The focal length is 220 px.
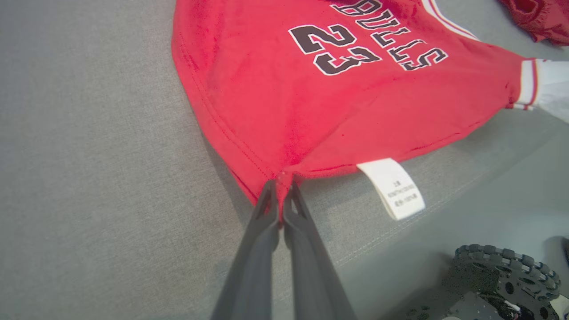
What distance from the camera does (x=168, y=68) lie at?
224 mm

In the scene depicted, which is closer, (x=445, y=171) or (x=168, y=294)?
(x=168, y=294)

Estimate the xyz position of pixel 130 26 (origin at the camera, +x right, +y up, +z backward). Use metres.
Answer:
(-0.169, 0.142, -0.237)

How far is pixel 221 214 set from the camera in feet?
0.638

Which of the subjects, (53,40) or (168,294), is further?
(53,40)

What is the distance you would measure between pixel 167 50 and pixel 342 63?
0.191m

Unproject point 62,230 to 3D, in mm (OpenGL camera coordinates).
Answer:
(-177, -61, -169)

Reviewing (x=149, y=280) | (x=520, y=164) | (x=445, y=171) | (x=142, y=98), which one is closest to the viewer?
(x=149, y=280)

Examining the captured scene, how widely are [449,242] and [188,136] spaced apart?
30.9 cm

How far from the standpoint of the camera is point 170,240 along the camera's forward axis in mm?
182

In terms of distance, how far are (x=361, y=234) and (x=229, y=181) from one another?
0.145 m

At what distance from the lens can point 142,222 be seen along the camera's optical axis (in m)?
0.181

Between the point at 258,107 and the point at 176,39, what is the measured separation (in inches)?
4.71

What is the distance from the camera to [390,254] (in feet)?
0.762

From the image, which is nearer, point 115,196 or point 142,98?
point 115,196

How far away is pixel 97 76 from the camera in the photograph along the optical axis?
0.211m

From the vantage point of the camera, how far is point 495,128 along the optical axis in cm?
30.4

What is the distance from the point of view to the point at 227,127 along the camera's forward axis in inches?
7.68

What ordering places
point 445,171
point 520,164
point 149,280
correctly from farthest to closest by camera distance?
point 520,164
point 445,171
point 149,280

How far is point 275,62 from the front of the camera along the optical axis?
0.239 metres

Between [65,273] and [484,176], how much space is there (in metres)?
0.461

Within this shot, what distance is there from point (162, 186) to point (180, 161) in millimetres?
26

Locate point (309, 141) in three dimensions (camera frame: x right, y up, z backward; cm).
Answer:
(2.4, 1.2, -19.8)
